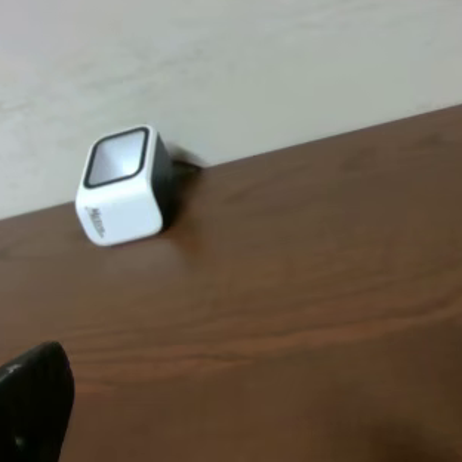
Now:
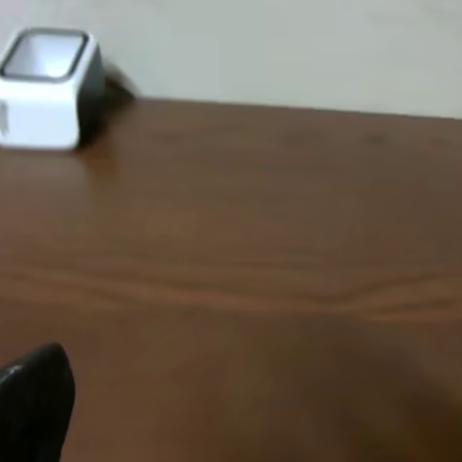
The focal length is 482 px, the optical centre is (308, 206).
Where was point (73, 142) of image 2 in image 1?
[159, 225]
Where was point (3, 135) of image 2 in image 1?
[101, 236]
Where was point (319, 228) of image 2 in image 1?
[397, 243]
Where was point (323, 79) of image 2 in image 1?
[366, 97]
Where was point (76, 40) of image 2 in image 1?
[139, 136]
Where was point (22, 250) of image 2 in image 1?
[138, 334]
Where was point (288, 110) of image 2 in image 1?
[341, 137]
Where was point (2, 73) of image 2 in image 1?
[87, 184]
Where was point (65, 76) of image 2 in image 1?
[138, 169]
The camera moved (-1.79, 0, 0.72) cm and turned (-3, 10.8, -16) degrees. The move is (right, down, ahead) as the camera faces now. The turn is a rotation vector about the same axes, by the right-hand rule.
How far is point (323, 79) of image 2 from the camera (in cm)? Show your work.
Same point in image 1: (366, 97)
Lens distortion: small
With the camera's turn undone = (366, 97) rotated by (3, -10.8, 16) degrees = (308, 79)
Shift in x = 308 − 323 = -15 px
Pixels from centre = 308 − 308 = 0 px
Depth = (focal length × move right − pixels from centre × move ahead) ÷ shift = (482 × (-1.79) − 0 × 0.72) ÷ (-15) = (-862.78 − 0) ÷ (-15) = -862.78 ÷ (-15) = 57.5 cm
